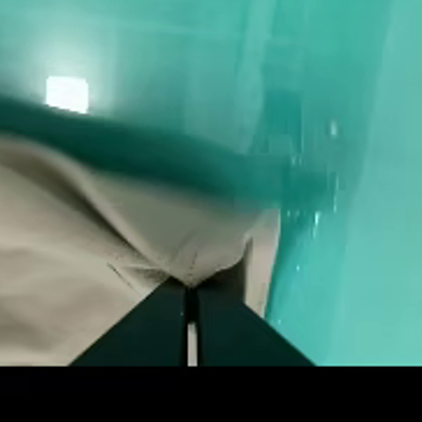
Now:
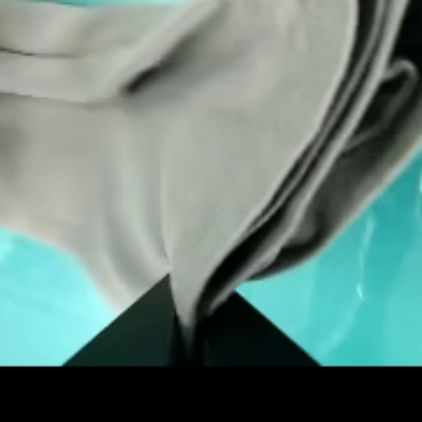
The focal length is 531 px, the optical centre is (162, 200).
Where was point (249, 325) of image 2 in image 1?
on the gripper
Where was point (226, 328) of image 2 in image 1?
on the gripper
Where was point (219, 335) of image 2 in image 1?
on the gripper
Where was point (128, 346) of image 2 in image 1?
on the gripper
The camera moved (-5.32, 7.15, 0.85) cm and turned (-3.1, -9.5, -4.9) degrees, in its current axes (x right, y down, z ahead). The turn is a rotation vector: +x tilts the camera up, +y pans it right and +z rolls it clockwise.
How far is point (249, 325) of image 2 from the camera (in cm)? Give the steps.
Same point in image 1: it moves with the camera, so can't triangulate
Depth by eye ≈ 12.2 cm
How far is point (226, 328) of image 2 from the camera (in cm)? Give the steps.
Same point in image 1: it moves with the camera, so can't triangulate
Depth by eye ≈ 12.2 cm
